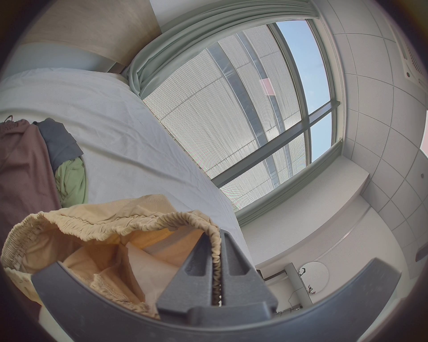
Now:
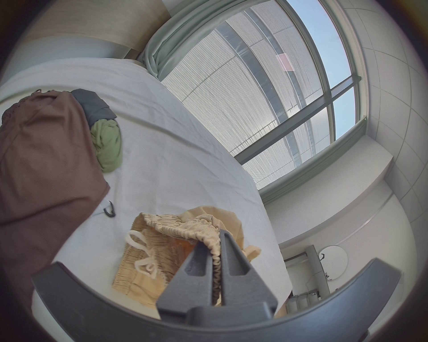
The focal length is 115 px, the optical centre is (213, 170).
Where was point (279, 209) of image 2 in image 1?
[256, 229]
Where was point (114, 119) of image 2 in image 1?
[80, 157]
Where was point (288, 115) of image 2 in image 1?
[267, 138]
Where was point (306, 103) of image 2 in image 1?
[285, 126]
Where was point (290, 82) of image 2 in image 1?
[271, 105]
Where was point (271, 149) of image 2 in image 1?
[249, 171]
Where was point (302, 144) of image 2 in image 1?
[280, 167]
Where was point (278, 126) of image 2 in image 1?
[258, 149]
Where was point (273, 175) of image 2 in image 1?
[251, 196]
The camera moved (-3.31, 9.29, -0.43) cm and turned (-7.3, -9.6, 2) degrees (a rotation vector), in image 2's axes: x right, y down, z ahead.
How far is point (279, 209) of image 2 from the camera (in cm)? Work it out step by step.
Same point in image 1: (256, 229)
Lens distortion: too large to triangulate
Depth by eye ≈ 180.9 cm
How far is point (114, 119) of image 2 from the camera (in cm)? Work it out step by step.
Same point in image 1: (80, 157)
Lens distortion: too large to triangulate
Depth by eye ≈ 23.4 cm
